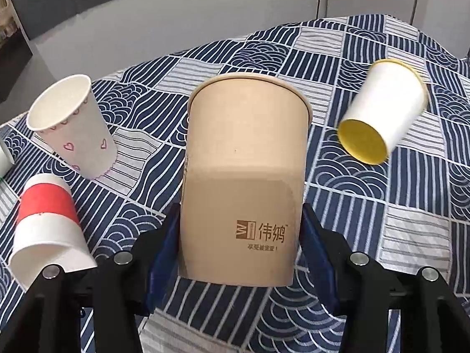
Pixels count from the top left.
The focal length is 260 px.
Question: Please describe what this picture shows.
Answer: A dark two-fingered gripper is positioned around a tan cup, with several other cups resting on a navy and white patterned cloth.

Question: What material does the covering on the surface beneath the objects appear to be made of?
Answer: It appears to be made of woven fabric.

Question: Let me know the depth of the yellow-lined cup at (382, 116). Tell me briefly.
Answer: The depth is 18.8 centimeters.

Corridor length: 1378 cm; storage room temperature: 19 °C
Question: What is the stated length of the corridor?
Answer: The stated length of the corridor is 1378 cm.

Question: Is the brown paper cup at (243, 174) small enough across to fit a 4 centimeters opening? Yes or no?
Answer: no

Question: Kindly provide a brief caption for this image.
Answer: Gripper among cups on patterned cloth

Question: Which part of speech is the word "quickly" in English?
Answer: An adverb

